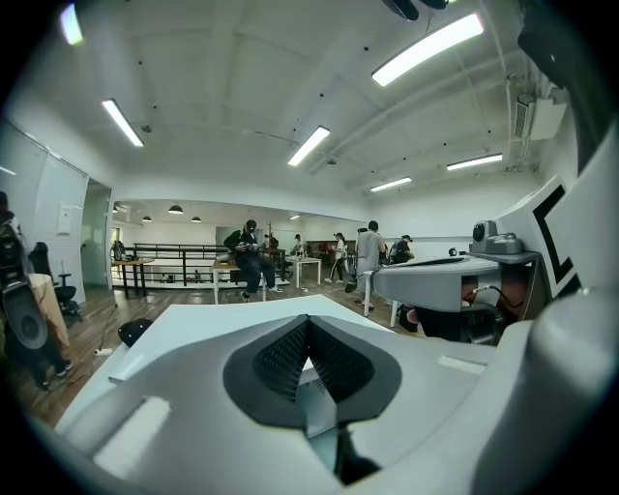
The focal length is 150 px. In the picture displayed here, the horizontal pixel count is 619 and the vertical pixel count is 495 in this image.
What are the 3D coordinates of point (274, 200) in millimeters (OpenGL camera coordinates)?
(-912, 1188, -3801)

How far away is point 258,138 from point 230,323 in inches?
149.65

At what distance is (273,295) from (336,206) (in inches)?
134.14

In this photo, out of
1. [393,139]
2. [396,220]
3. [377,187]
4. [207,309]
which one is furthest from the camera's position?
[396,220]

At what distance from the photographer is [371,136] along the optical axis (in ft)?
8.112

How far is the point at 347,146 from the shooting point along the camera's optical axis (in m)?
2.925

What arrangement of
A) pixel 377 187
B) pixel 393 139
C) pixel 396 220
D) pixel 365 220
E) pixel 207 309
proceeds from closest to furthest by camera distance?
pixel 207 309, pixel 393 139, pixel 377 187, pixel 396 220, pixel 365 220

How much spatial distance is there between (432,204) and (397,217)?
48.93 inches

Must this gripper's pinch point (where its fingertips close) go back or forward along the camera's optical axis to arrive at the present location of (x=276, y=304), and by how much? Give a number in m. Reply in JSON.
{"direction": "forward", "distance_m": 0.262}

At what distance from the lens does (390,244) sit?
185.68 inches

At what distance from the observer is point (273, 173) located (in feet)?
12.103

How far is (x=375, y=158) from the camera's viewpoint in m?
3.220

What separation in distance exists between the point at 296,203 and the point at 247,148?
200.5 cm

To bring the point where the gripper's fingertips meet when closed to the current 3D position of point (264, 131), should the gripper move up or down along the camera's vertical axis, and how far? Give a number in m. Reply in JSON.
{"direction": "up", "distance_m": 2.504}

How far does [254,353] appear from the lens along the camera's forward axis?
2.07 inches

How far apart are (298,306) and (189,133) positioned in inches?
165.59

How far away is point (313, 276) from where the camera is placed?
4.577m

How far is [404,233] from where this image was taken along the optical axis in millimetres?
4295

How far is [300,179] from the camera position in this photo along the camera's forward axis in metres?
4.108

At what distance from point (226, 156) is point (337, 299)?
13.984ft

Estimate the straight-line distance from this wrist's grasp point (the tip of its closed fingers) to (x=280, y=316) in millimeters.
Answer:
227

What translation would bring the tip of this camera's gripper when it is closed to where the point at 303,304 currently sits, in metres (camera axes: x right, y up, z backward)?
(-0.021, -0.109, -0.270)

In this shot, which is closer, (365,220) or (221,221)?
(221,221)

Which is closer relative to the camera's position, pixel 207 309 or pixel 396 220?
pixel 207 309

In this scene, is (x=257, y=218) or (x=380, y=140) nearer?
(x=380, y=140)

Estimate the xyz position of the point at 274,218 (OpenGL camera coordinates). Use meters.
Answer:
(-1.151, 0.871, -4.863)

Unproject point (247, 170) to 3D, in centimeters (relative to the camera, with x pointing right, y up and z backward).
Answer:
(-155.6, 189.4, -334.9)
